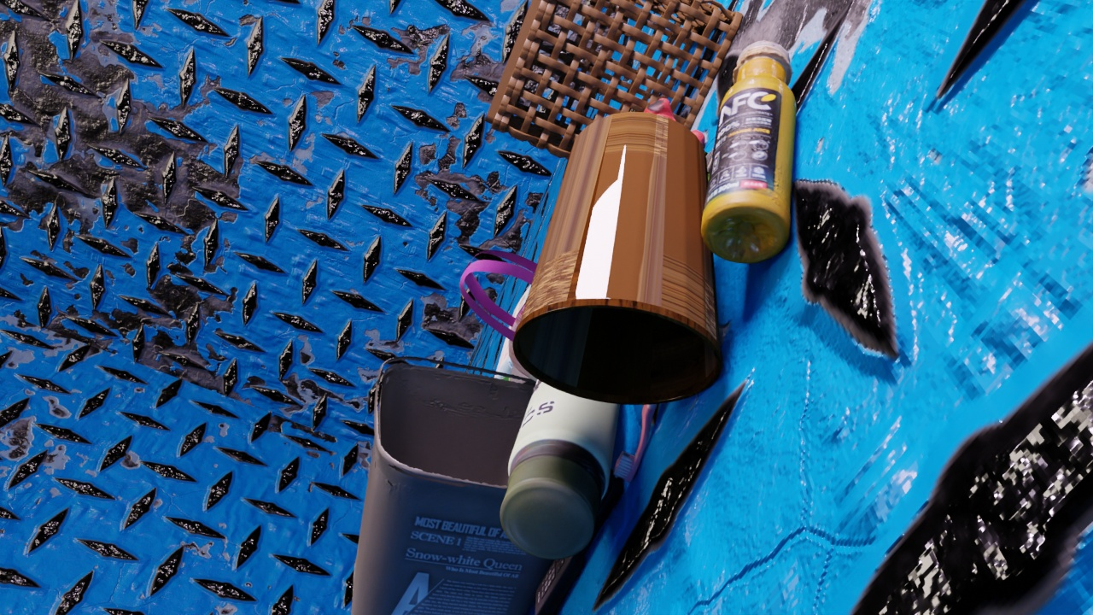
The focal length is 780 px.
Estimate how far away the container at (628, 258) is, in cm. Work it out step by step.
Edges: (621, 112), (621, 404)
Actual size ≈ 20.1 cm
Apparent size = 404 - 112 = 292 px
Distance from the camera = focal length · actual size / apparent size = 780 · 20.1 / 292 = 53.7 cm
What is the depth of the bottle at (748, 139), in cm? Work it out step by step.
Edges: (765, 41), (741, 262)
Actual size ≈ 15.1 cm
Apparent size = √((765 - 741)² + (262 - 41)²) = 222 px
Distance from the camera = focal length · actual size / apparent size = 780 · 15.1 / 222 = 53.1 cm
